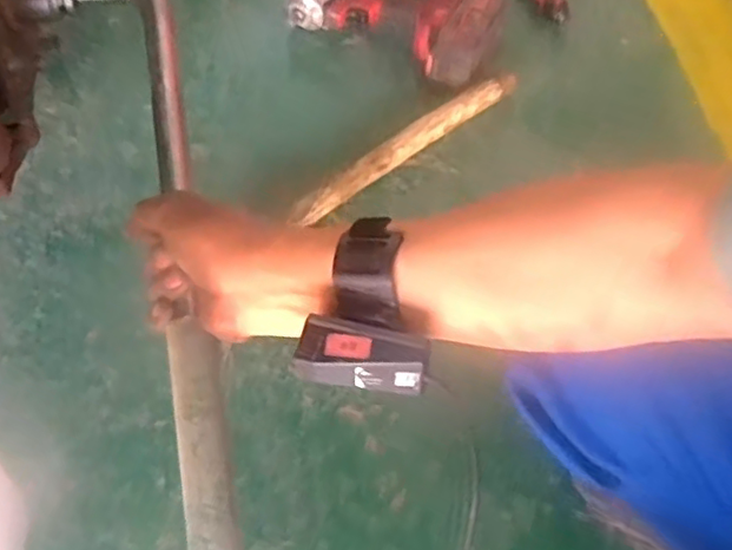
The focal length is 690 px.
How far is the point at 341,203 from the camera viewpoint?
80.4 cm

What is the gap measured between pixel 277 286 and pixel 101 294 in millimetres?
454

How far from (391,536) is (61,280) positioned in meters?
0.46

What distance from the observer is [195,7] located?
0.95m

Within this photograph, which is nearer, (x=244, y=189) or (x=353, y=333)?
(x=353, y=333)

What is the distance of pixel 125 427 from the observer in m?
0.70

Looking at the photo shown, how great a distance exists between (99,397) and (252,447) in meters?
0.17

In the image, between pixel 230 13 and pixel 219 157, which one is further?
pixel 230 13

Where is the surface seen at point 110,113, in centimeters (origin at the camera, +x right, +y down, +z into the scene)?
(-33.9, -21.2, 88.7)

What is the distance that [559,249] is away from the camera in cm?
34.9

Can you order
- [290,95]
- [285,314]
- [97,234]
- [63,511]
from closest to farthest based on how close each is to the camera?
[285,314] < [63,511] < [97,234] < [290,95]

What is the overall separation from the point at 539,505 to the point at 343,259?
418 millimetres

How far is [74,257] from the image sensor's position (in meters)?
0.78

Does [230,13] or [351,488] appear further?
[230,13]

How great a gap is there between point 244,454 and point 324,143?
1.344 ft

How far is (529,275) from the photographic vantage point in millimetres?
356

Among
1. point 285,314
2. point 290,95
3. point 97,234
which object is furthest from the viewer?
point 290,95

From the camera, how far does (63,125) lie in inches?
33.91

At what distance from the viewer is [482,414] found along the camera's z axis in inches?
28.68

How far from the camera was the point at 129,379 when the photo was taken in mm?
734

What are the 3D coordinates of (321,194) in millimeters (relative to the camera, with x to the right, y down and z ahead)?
(-55, -92, 791)

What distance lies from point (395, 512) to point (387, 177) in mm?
391

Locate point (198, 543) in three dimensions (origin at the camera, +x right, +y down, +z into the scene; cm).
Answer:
(-10.1, 16.0, 40.1)
